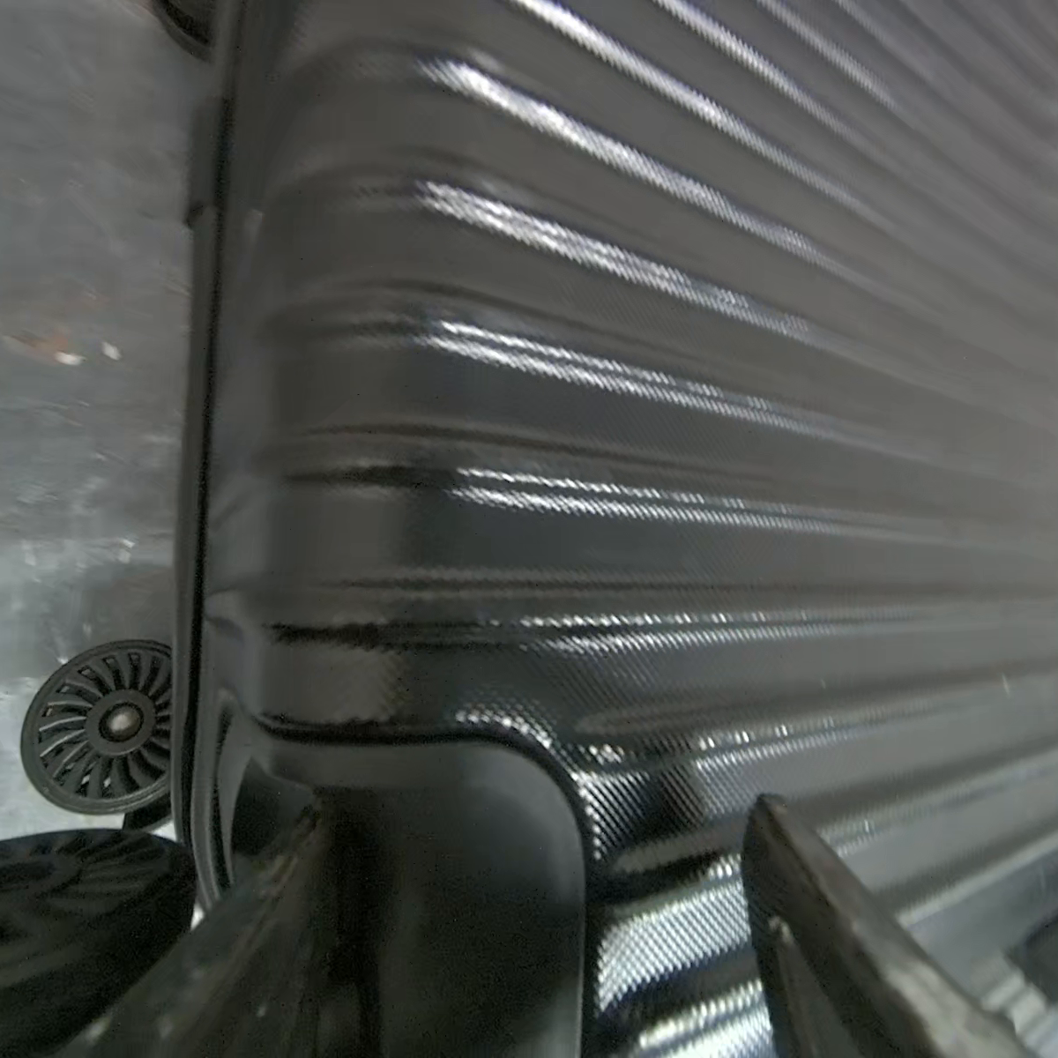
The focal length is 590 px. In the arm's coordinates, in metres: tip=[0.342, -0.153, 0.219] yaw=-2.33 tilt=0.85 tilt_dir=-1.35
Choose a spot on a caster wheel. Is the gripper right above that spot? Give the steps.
Caster wheel: at (98, 721)
Spot straight below the gripper: (545, 848)
Offset right in the image: about -0.074 m
Offset up in the image: about 0.003 m
Image right, in the arm's axes = (cos(yaw), sin(yaw)) = (cos(-2.33), sin(-2.33)) = (-0.688, -0.725)
Image up, in the arm's axes = (-sin(yaw), cos(yaw)) = (0.725, -0.688)
Move = offset right * image right + offset up * image up = -0.074 * (-0.688, -0.725) + 0.003 * (0.725, -0.688) = (0.053, 0.052) m
Goal = tip + move = (0.342, -0.153) + (0.053, 0.052) = (0.395, -0.101) m
Distance to move = sqrt(0.053^2 + 0.052^2) = 0.074 m
Lined up (within 0.02 m)? 0.074 >= 0.02, so no
